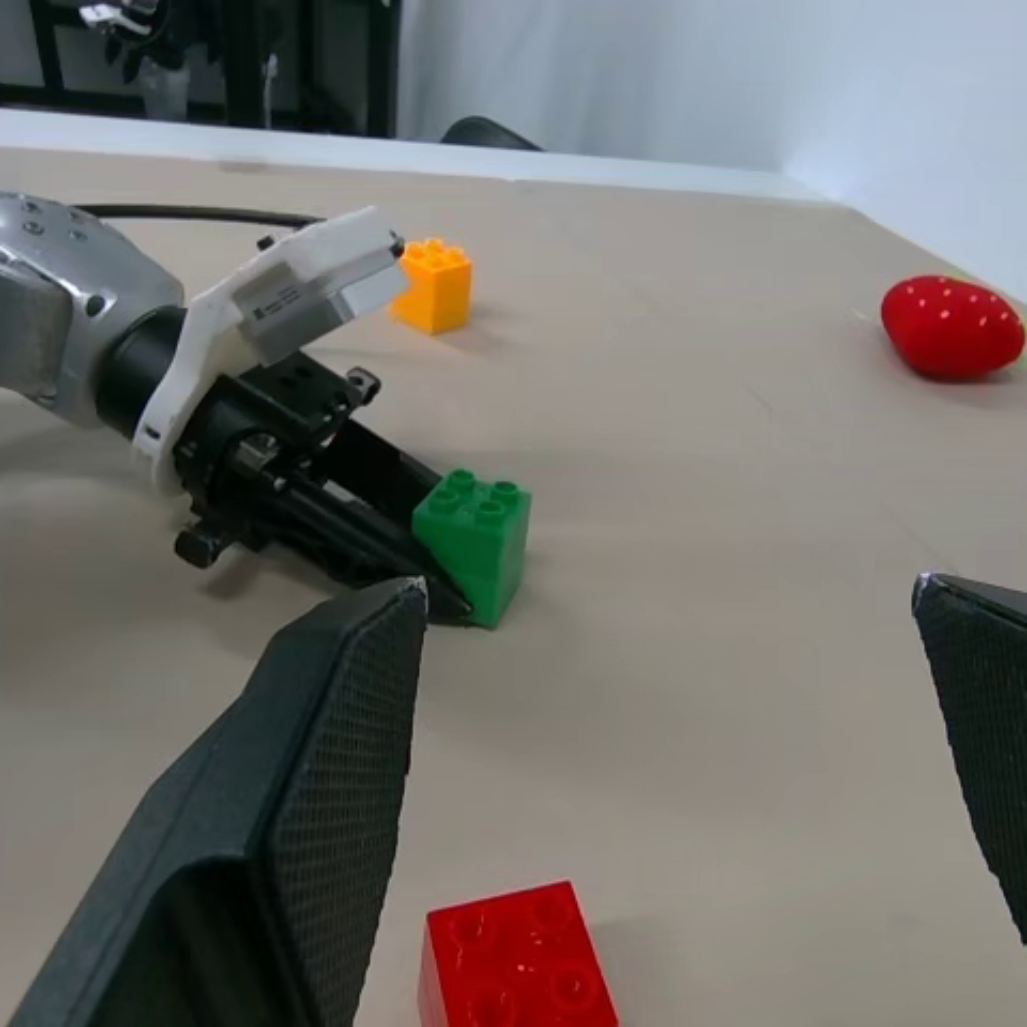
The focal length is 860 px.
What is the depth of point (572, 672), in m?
0.272
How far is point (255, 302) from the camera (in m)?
0.234
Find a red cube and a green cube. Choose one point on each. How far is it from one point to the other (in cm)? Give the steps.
Red cube: at (508, 961), depth ≈ 15.7 cm
Green cube: at (469, 523), depth ≈ 26.0 cm
Gap in the image plane ≈ 8.3 cm
Depth gap = 26.0 - 15.7 = 10.3 cm
Distance = sqrt(gap in the image plane^2 + depth gap^2) = sqrt(8.3^2 + 10.3^2) = 13.2 cm
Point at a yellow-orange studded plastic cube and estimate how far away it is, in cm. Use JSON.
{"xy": [437, 300], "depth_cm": 44.3}
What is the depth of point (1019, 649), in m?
0.080
